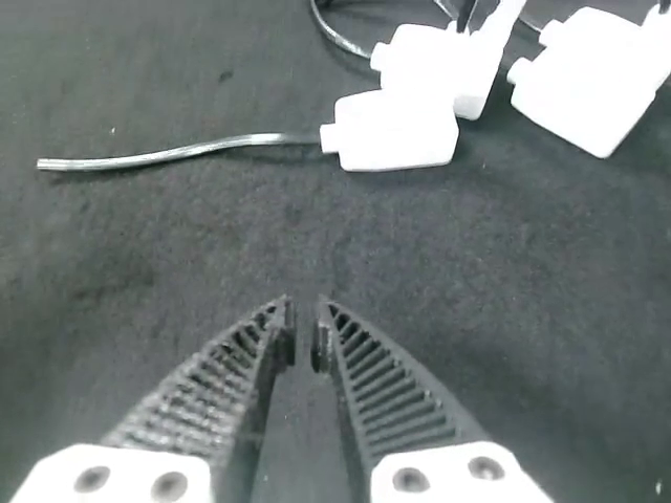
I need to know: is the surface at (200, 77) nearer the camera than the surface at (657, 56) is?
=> No.
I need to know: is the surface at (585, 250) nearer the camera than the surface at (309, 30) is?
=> Yes.
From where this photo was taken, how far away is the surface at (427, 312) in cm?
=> 17.0 centimetres.
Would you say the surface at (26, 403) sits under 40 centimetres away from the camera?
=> Yes.
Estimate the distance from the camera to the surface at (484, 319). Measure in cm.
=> 16.7 centimetres.
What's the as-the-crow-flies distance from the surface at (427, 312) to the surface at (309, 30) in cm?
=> 15.5 centimetres.
